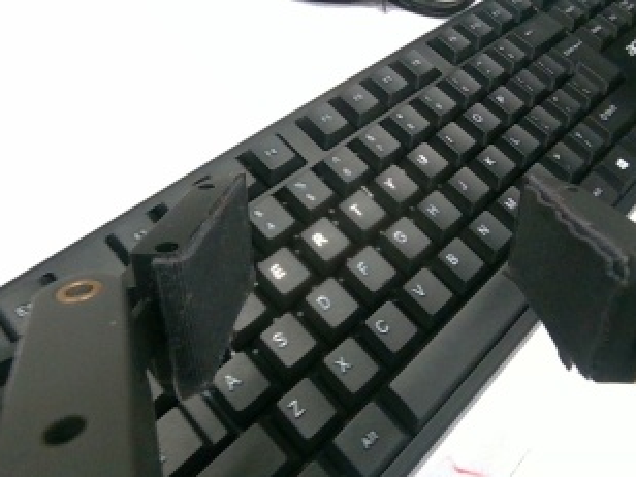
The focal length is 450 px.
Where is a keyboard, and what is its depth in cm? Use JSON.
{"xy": [566, 87], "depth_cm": 21.7}
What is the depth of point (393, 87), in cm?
19.7
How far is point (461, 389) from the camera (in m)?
0.148
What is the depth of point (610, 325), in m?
0.079
